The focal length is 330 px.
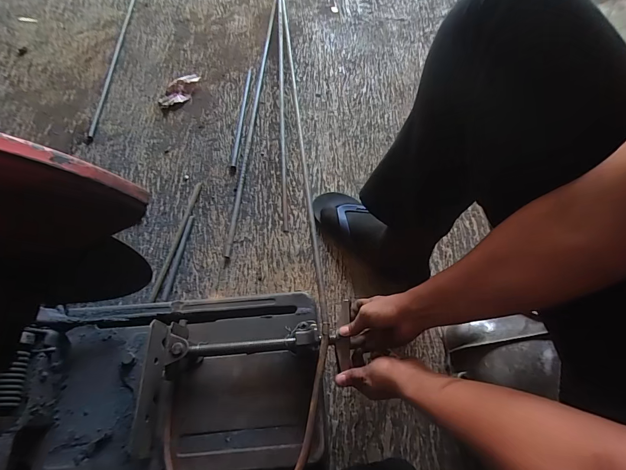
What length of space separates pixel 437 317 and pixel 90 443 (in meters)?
0.51

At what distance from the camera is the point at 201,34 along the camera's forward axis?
100.5 cm

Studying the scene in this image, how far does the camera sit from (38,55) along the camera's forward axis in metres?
0.96

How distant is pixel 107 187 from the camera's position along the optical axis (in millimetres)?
231

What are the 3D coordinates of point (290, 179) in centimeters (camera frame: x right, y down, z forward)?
(-5.4, -13.0, 77.8)

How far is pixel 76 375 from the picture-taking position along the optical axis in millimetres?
510

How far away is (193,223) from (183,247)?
58 millimetres

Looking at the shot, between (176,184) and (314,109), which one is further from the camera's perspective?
(314,109)

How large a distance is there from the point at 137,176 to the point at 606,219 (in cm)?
81.9

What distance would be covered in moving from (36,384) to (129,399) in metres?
0.12

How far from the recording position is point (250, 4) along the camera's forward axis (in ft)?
3.53

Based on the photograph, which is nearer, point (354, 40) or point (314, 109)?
point (314, 109)

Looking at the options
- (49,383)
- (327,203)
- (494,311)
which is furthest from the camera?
(327,203)

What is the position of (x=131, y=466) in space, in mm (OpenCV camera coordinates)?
(-248, 316, 457)

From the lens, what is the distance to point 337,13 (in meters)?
1.07

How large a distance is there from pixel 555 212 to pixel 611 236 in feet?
0.14

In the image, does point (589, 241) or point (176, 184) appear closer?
point (589, 241)

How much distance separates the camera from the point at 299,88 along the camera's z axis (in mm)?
910

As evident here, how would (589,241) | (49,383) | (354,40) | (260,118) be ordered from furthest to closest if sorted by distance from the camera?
(354,40) > (260,118) > (49,383) > (589,241)

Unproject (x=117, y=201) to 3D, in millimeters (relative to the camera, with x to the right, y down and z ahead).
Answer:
(-140, -24, 239)

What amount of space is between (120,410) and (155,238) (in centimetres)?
33.0

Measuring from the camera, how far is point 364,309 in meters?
0.47

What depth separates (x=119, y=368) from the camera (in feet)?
1.68
